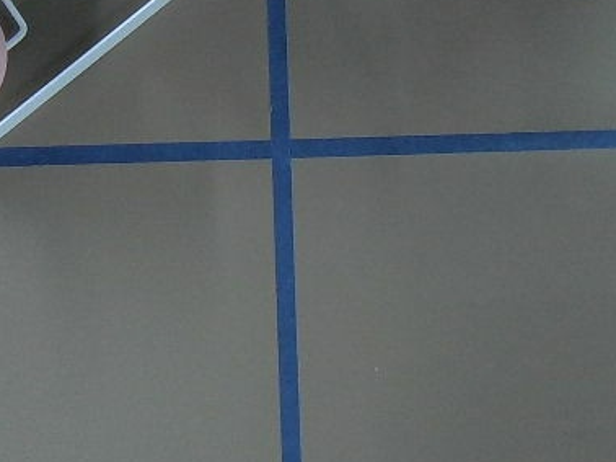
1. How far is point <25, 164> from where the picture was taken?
380 millimetres.
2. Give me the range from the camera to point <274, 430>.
380 millimetres.
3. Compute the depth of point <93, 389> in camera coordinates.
375 millimetres.
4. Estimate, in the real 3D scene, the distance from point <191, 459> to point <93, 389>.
60 millimetres.
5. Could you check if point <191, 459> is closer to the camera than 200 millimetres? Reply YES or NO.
NO.
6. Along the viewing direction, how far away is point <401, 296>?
387 millimetres.
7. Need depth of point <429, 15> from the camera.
397 millimetres.
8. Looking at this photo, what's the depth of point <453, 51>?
396 millimetres.
